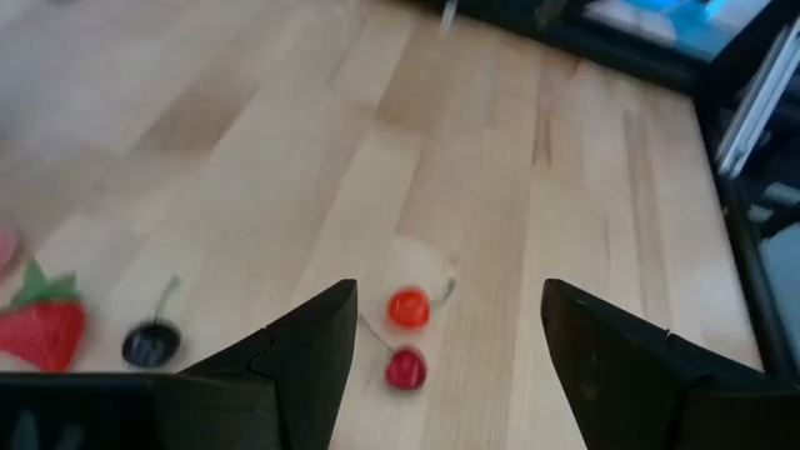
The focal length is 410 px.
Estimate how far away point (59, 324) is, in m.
0.186
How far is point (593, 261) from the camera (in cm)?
30.7
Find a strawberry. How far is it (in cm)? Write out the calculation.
Location: (40, 328)
Endpoints: (28, 363), (57, 275)
Apparent size = √((57 - 28)² + (363 - 275)²) = 93 px
Physical size ≈ 4.1 cm
Distance from the camera = focal length × physical size / apparent size = 410 × 4.1 / 93 = 18.1 cm
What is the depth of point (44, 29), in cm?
30.9
